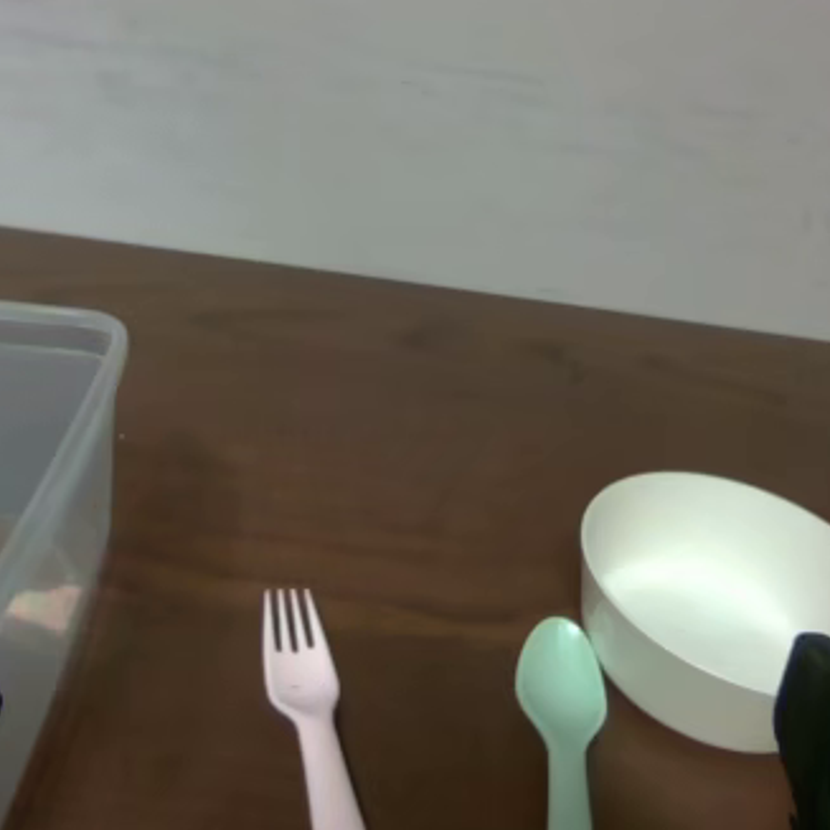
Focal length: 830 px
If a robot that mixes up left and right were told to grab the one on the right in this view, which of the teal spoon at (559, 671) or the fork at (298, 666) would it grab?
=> the fork
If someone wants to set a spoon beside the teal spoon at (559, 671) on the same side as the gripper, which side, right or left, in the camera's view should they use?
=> left
